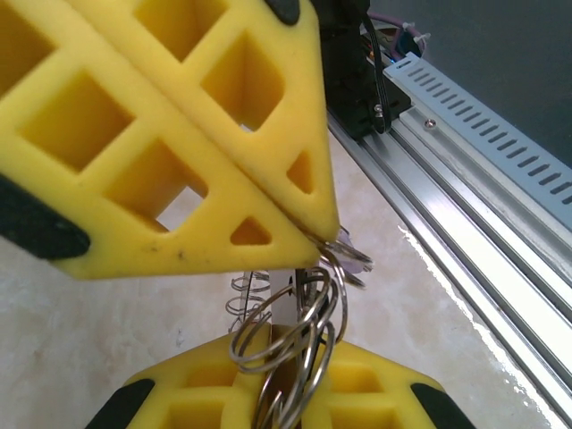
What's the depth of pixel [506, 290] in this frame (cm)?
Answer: About 24.7 cm
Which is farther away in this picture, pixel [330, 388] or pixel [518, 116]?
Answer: Pixel [518, 116]
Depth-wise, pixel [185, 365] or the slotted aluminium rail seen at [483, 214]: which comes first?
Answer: Pixel [185, 365]
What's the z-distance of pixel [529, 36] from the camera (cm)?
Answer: About 35.9 cm
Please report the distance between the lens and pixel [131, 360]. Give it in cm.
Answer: About 30.3 cm
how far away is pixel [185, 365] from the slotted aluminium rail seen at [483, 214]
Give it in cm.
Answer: About 27.8 cm
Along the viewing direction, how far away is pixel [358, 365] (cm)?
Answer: About 7.1 cm
